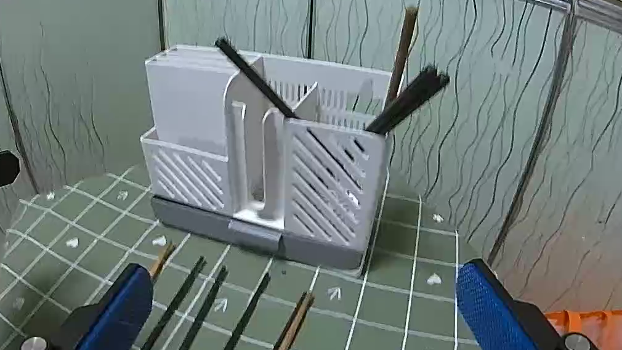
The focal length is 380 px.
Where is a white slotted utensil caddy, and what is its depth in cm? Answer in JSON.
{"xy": [236, 172], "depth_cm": 34.9}
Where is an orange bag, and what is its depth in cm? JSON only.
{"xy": [608, 330], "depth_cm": 46.5}
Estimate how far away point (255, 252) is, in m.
0.388
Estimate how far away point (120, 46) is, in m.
0.825
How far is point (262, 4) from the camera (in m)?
0.718
